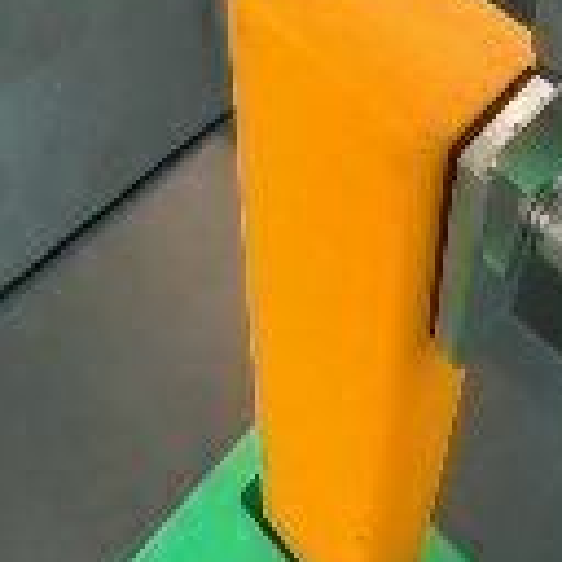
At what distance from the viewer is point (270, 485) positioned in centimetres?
21.6

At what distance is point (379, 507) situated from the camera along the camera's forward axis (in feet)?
0.56

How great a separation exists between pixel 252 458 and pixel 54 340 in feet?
0.56

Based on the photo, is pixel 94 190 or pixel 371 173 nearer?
pixel 371 173

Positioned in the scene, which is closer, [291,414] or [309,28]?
[309,28]

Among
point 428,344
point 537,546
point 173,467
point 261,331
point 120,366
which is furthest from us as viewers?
point 120,366

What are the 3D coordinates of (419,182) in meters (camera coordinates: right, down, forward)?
(0.023, -0.012, 0.112)

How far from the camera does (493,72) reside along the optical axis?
0.378 feet

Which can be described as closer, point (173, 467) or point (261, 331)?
point (261, 331)

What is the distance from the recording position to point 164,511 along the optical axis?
0.37 metres

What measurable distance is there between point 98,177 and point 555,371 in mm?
319

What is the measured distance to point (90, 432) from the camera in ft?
1.32

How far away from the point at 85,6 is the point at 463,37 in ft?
1.40

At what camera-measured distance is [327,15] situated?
12.3 centimetres

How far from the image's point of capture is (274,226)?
0.15 meters

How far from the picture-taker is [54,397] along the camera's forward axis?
415mm

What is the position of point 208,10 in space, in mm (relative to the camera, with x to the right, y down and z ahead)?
(-54, -153, 540)

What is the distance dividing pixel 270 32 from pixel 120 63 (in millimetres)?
404

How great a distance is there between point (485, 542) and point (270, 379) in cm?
21.8

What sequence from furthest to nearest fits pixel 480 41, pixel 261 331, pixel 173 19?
pixel 173 19 → pixel 261 331 → pixel 480 41

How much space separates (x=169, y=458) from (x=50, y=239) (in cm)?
15.7

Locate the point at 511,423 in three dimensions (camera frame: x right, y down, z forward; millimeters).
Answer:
(135, 62, 388)

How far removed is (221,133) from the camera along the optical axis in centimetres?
53.0
